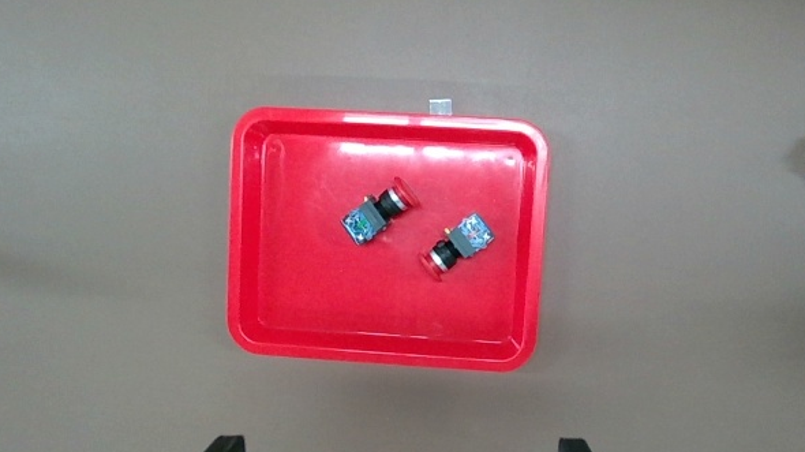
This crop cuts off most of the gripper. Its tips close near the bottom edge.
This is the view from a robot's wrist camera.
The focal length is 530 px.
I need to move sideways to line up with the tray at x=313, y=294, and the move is 129 mm to the left.
